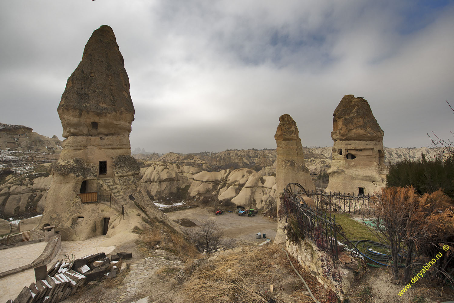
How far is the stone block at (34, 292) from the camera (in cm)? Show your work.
Edges: (29, 285), (36, 299)
Real span ≈ 40.3 cm
Apparent span = sqrt((36 - 29)^2 + (299 - 285)^2) = 16 px
Focal length ≈ 200 px
Depth = focal length * real span / apparent span = 200 * 40.3 / 16 = 503.7 cm
